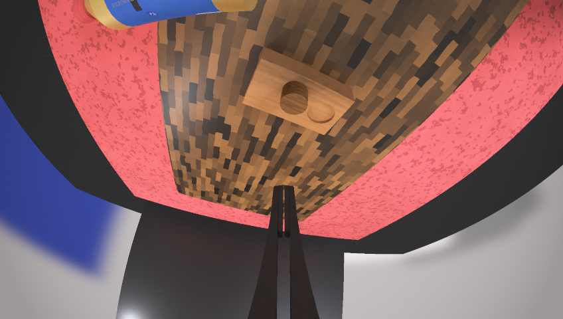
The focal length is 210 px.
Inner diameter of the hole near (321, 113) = 2.3 centimeters
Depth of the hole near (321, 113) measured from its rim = 0.3 centimeters
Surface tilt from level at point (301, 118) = 0°
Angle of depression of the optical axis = 35°
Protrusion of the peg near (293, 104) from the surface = 1.6 centimeters
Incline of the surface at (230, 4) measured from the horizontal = 48°
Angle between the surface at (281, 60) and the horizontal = 90°
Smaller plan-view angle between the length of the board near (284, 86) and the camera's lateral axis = 24°
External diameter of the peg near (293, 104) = 2.0 centimeters
